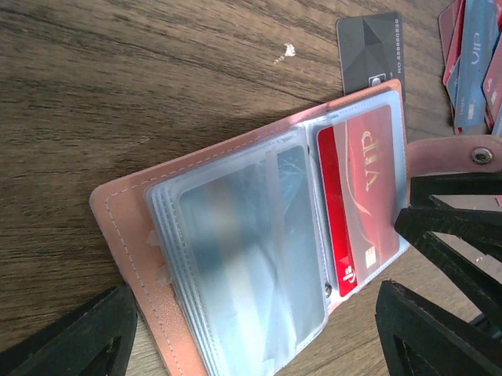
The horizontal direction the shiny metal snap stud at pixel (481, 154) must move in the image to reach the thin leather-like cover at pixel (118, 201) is left.
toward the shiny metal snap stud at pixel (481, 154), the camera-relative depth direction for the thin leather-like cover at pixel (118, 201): farther
